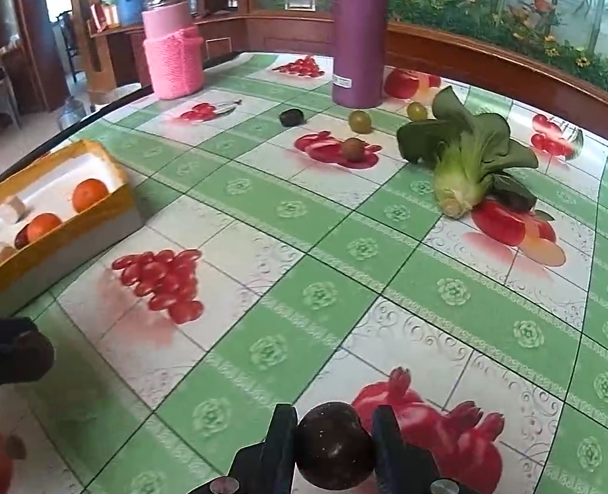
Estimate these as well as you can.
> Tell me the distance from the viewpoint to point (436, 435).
roughly 6.5 inches
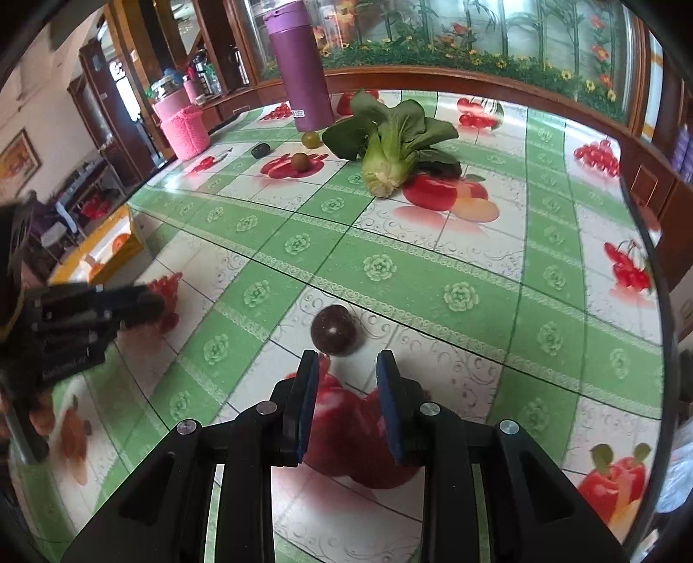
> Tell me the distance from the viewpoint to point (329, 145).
roughly 9.2 inches
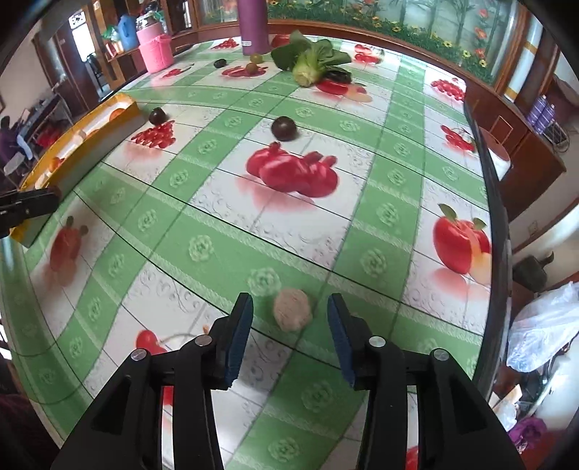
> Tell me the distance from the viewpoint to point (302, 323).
roughly 5.5 inches
